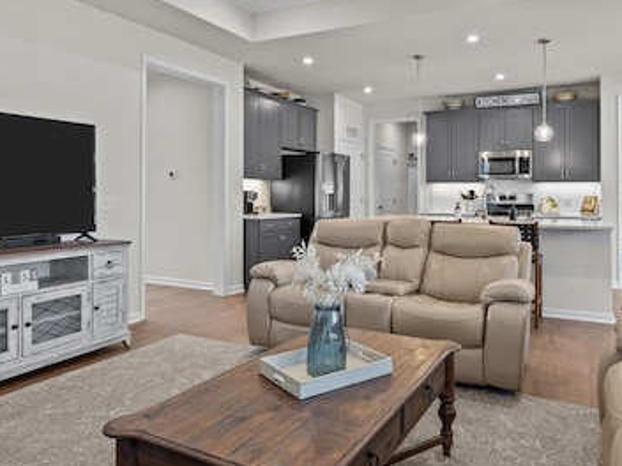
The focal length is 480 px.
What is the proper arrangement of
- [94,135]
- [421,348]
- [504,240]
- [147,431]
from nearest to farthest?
[147,431], [421,348], [504,240], [94,135]

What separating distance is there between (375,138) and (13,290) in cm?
625

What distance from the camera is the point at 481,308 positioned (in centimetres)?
297

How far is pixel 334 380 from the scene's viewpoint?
1772 mm

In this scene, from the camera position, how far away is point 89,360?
12.2ft

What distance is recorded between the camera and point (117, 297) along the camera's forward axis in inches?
154

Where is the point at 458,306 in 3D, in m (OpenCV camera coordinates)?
(0.98, 0.47, 3.14)

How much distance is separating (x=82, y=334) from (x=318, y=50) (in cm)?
346

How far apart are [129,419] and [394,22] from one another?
148 inches

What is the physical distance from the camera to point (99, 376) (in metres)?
3.37

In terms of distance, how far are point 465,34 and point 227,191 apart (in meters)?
3.10

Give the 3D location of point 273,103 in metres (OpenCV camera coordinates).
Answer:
(-0.48, -1.72, 6.33)

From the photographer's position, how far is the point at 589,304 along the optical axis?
14.5ft

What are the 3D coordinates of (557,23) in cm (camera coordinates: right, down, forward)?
(222, -189, 408)

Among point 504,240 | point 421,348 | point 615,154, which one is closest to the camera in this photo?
point 421,348

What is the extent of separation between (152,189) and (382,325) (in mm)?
4335

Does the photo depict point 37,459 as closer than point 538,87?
Yes

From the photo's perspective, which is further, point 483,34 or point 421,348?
point 483,34

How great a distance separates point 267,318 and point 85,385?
1219mm

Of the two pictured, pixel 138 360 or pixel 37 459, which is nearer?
pixel 37 459

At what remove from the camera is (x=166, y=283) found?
6.55 m

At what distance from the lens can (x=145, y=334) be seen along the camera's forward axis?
434 cm

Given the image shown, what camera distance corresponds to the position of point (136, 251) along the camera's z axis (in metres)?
4.61
